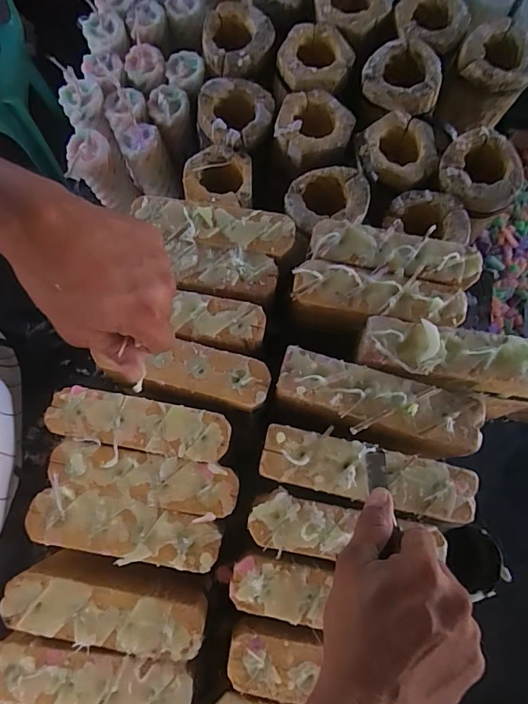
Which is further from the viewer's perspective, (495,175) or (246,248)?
(495,175)

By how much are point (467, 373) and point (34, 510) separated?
40.0 centimetres

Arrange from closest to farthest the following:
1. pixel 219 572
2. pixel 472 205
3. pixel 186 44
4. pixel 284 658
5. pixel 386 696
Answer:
1. pixel 386 696
2. pixel 284 658
3. pixel 219 572
4. pixel 472 205
5. pixel 186 44

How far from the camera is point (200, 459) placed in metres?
0.370

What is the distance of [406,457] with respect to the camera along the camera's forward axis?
1.240ft

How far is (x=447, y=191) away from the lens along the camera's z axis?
1.699ft

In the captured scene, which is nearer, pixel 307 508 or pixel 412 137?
pixel 307 508

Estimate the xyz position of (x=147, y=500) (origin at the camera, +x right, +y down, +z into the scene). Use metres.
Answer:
(-0.101, 0.128, 0.361)

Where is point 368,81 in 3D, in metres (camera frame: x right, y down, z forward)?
(0.125, -0.328, 0.547)

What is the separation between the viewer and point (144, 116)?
563mm

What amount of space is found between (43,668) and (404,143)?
64.7cm

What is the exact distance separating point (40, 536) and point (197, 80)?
562 mm

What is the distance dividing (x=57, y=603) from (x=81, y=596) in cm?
1.9

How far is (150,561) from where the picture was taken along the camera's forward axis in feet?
1.140

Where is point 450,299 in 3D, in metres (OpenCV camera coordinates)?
(0.177, -0.049, 0.421)

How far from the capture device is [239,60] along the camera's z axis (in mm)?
553

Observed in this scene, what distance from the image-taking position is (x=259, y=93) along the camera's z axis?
1.765 feet

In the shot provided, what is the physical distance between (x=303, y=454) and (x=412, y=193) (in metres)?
0.333

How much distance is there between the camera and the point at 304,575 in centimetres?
35.2

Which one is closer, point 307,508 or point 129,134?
point 307,508

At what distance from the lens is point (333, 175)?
0.513 m

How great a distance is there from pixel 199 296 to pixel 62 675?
0.337 metres

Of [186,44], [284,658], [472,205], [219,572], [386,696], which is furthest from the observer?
[186,44]
